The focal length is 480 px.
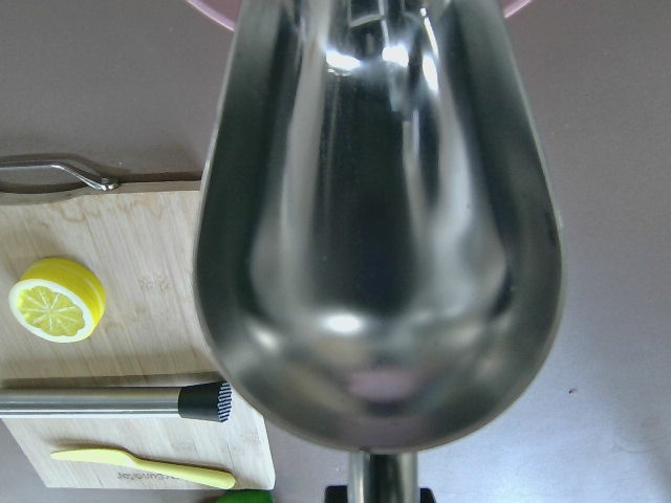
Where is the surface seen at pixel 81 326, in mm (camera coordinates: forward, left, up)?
(344, 182, -54)

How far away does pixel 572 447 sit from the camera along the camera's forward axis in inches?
17.82

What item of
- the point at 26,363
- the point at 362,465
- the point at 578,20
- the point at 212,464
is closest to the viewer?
the point at 362,465

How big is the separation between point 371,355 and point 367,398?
0.037 feet

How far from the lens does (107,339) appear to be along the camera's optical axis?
37.9 cm

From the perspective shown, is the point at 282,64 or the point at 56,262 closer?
the point at 282,64

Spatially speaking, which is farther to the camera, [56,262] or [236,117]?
[56,262]

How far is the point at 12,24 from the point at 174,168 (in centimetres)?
11.6

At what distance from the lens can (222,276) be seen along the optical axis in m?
0.125

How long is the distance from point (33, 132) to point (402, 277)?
0.285 metres

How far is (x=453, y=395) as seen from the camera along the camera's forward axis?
0.421 ft

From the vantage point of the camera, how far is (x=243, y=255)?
0.128 metres

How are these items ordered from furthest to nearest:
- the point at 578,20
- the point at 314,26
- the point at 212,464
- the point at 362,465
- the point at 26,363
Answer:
the point at 212,464
the point at 26,363
the point at 578,20
the point at 314,26
the point at 362,465

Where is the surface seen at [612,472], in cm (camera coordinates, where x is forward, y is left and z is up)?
(47.0, -26.9, -21.7)

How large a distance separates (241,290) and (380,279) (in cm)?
3.8

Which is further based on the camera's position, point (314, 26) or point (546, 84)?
point (546, 84)

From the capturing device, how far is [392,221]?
0.138m

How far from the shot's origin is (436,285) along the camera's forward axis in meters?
0.132

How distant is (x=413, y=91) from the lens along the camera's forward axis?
136 mm

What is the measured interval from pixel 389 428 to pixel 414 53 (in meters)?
0.100

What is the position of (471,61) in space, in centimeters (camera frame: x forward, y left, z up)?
(13.9, -3.8, 5.4)

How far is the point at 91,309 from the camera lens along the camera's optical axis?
33.8 centimetres

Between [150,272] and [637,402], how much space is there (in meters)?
0.415
